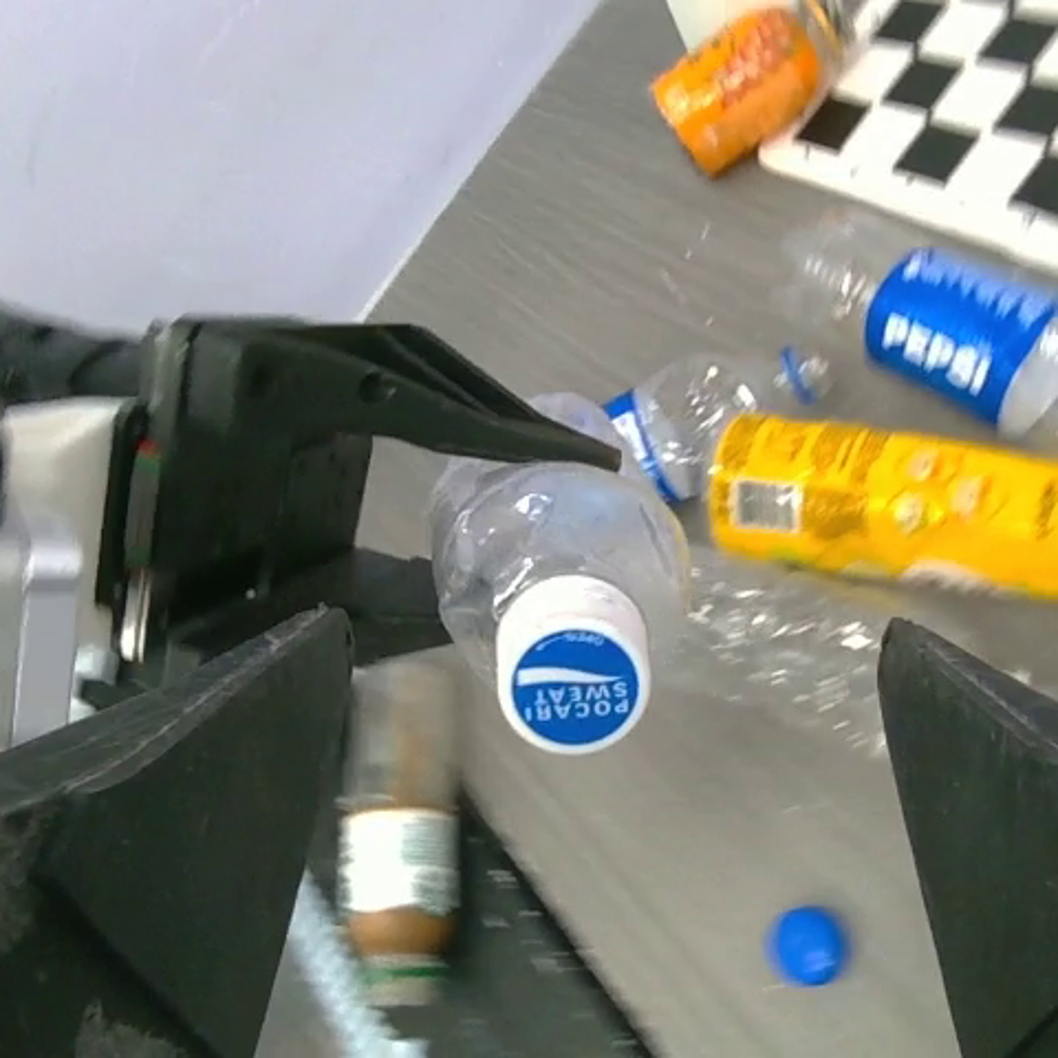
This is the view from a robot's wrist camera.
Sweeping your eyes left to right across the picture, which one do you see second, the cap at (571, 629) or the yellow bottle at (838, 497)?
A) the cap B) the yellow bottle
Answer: B)
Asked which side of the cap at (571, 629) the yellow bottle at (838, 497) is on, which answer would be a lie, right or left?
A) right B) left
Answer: B)
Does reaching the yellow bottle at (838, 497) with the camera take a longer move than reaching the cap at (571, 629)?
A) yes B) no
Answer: A)
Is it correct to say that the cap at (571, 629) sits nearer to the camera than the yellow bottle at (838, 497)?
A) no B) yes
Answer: B)
